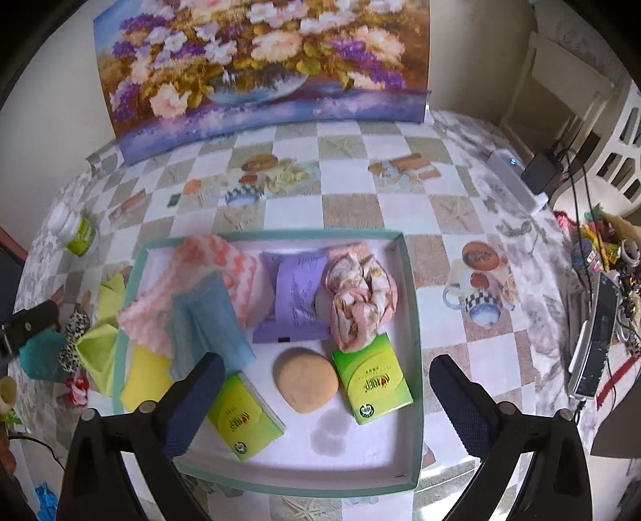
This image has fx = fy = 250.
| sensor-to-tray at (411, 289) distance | 21 cm |
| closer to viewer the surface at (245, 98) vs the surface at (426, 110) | the surface at (245, 98) |
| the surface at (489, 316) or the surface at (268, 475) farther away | the surface at (489, 316) |
